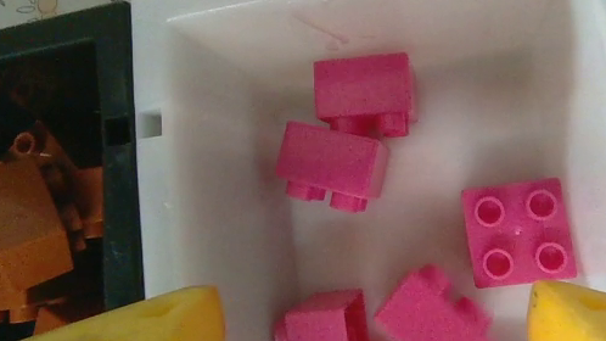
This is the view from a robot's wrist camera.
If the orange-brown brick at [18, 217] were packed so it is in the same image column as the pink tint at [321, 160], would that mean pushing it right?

yes

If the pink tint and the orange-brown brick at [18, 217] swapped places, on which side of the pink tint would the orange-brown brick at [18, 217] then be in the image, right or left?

right

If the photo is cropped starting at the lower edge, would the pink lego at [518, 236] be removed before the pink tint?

yes

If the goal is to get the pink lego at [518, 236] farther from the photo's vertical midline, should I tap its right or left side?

left

